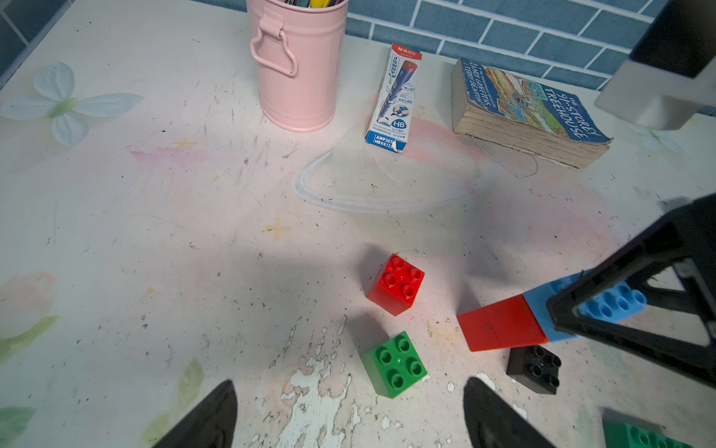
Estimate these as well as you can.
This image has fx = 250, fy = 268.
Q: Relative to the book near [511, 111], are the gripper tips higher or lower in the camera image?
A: Lower.
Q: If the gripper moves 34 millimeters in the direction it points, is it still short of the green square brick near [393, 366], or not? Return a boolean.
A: True
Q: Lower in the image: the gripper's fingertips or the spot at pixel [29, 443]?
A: The spot at pixel [29, 443].
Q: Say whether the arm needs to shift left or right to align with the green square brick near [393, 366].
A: Right.
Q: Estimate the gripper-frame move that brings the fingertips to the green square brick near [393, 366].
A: Right 31 millimeters / down 68 millimeters / forward 60 millimeters.
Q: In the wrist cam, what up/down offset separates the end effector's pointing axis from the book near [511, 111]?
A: Up 80 millimeters.
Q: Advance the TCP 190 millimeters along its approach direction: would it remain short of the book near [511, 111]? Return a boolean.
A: True
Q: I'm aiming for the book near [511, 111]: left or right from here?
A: Right.
